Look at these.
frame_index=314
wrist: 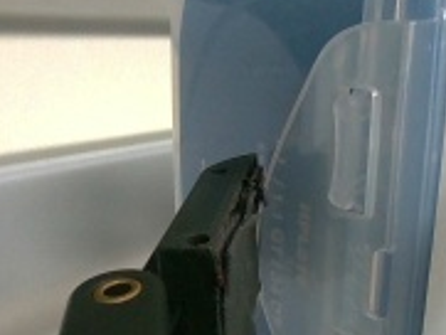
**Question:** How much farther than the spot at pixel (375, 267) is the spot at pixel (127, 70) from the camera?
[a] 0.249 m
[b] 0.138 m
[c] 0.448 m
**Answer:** a

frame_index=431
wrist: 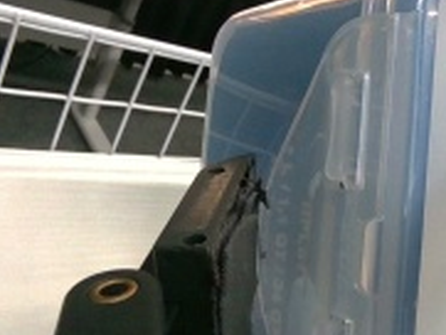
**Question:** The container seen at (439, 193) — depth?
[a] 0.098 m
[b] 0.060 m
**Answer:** a

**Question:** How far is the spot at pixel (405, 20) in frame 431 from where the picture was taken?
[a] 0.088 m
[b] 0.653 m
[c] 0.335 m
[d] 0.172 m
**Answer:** a

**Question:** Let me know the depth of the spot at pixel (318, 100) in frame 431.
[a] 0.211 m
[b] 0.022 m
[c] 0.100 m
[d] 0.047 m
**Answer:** c

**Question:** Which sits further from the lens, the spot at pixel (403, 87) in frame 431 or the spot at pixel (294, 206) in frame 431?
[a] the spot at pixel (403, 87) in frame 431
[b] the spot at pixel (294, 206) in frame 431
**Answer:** b

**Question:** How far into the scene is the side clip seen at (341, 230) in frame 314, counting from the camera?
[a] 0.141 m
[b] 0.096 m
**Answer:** b

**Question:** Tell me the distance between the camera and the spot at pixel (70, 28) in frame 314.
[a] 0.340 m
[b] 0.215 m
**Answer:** a

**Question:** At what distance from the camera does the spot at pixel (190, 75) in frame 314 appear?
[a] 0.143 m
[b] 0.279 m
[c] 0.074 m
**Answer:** a

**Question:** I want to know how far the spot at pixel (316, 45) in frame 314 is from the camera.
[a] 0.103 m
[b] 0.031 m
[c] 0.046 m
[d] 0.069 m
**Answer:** a

